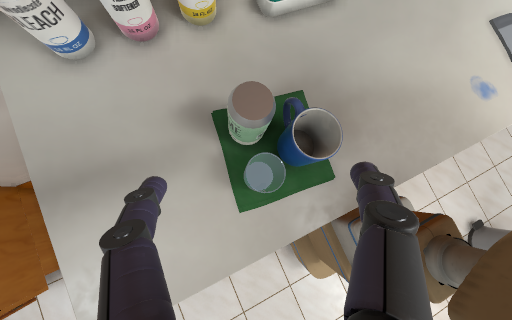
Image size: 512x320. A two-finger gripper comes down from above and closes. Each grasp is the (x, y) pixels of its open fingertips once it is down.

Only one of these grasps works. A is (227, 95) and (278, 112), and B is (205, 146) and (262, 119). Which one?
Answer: A

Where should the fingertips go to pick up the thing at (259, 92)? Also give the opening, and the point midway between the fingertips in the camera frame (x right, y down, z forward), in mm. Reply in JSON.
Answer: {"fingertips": [[220, 105], [279, 120]], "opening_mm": 87, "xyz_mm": [-8, -67, 268]}

